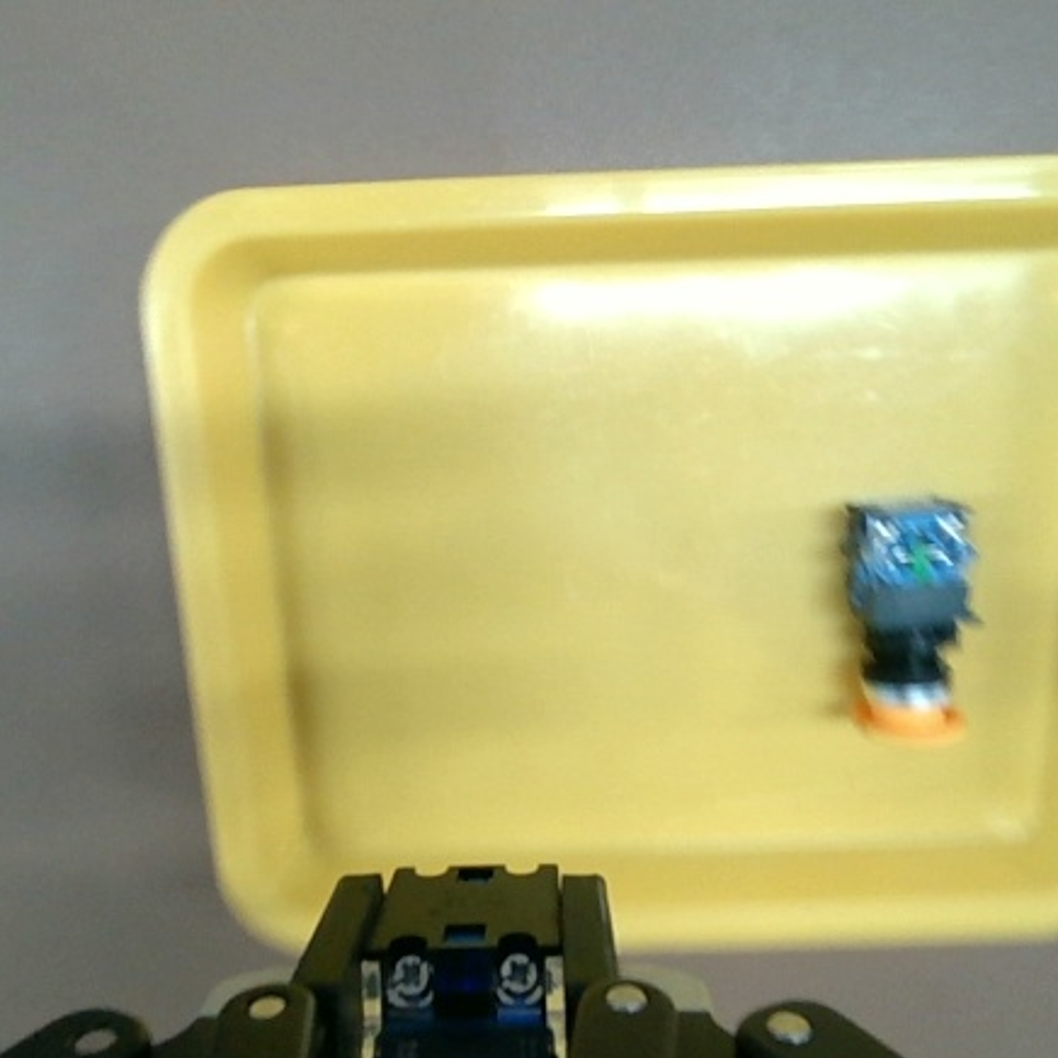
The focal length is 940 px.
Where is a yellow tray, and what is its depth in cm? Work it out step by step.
Pixel: (518, 447)
Endpoints: (684, 173), (711, 944)
Size in pixels = √((711 − 684)² + (944 − 173)²) = 771 px
Actual size ≈ 26.4 cm
Depth = focal length × actual size ÷ size in pixels = 940 × 26.4 ÷ 771 = 32.2 cm
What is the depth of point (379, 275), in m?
0.314
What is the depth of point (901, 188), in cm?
28.3
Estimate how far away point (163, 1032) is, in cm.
39.1
